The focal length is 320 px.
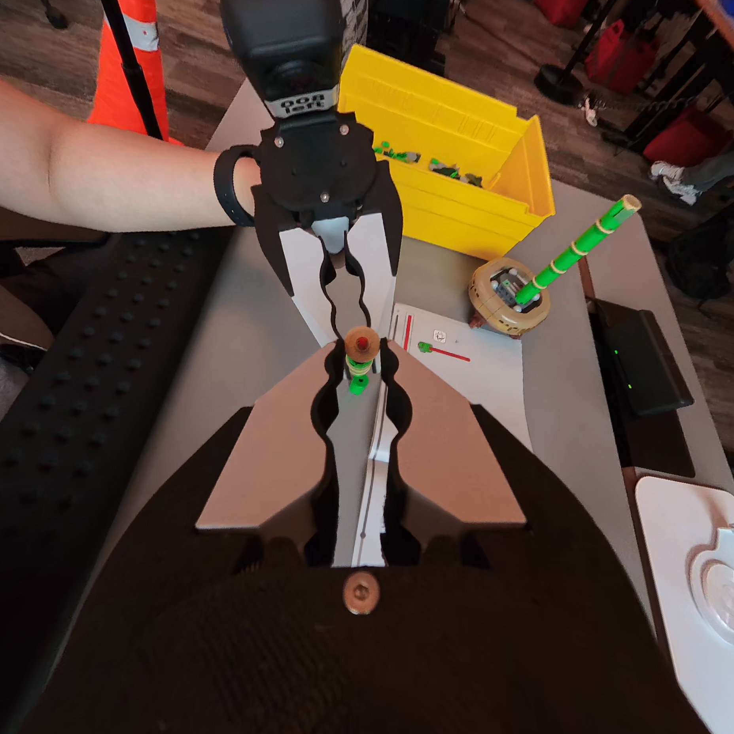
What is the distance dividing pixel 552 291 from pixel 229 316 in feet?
1.47

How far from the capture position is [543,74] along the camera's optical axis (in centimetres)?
239.2

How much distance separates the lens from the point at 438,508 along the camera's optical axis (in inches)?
2.60

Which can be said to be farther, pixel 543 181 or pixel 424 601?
pixel 543 181

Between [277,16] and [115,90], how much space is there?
131.9cm

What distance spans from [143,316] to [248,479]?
288 millimetres

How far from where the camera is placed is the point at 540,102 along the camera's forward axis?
2.39 metres

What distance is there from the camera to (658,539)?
34.5cm

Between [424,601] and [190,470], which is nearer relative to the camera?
[424,601]

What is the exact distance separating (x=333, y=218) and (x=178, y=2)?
266.3 centimetres

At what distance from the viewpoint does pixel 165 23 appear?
1680mm

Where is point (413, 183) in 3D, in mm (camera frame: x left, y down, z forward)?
(-54, -210, 371)

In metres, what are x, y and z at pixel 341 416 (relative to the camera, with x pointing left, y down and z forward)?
(0.025, 0.051, 0.321)

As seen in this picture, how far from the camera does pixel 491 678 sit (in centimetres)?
4.1

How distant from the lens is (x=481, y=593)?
49 millimetres

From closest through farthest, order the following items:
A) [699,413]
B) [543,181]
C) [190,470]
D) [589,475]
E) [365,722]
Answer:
[365,722] < [190,470] < [589,475] < [543,181] < [699,413]

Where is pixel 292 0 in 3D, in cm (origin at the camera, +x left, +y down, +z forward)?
(2.6, -12.9, 11.5)

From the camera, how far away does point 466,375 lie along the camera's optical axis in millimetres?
377

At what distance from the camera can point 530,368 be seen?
40.5 centimetres

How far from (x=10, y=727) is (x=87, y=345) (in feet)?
0.81

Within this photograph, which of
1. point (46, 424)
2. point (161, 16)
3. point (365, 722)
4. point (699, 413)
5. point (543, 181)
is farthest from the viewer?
point (161, 16)

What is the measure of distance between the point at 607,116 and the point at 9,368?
3.77m
